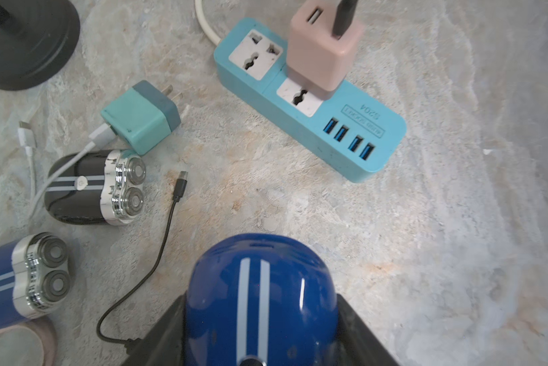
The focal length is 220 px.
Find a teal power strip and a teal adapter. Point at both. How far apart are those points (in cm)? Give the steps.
Teal power strip: pixel (348, 128), depth ≈ 16.7 cm
Teal adapter: pixel (142, 117), depth ≈ 17.4 cm
Offset across the image ≈ 15.7 cm
Depth offset = 17.4 - 16.7 = 0.7 cm
Distance = sqrt(offset across the image^2 + depth offset^2) = sqrt(15.7^2 + 0.7^2) = 15.7 cm
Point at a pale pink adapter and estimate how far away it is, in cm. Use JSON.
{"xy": [321, 55], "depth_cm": 14.4}
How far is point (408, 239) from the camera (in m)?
0.174
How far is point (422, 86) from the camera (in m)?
0.203
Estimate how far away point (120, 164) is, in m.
0.166
